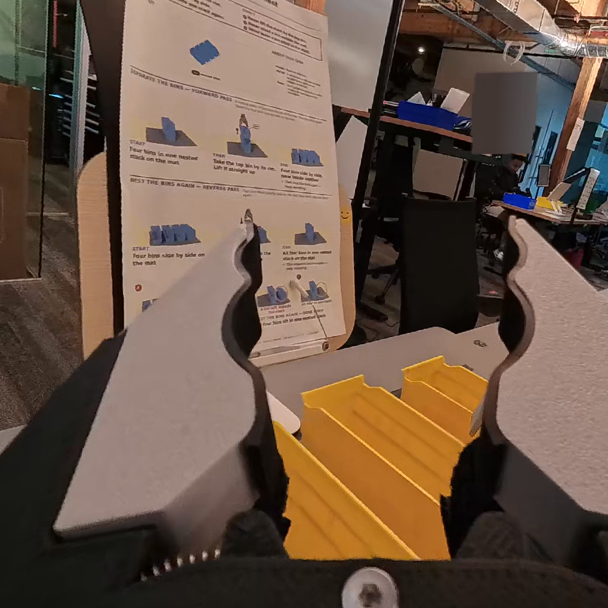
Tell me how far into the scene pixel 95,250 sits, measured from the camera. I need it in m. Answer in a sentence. From the lens, pixel 95,250 is about 0.469 metres away.
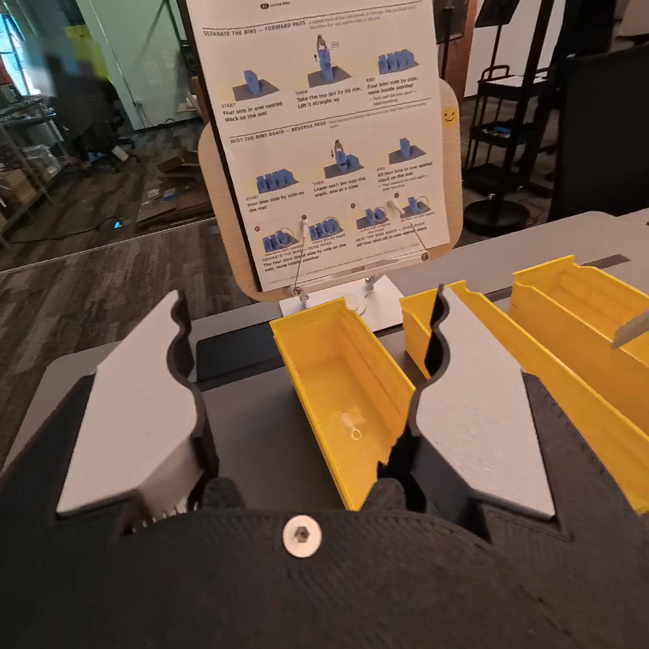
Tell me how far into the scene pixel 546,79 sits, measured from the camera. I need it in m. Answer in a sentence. From the lens, pixel 546,79 is about 1.868 metres away.
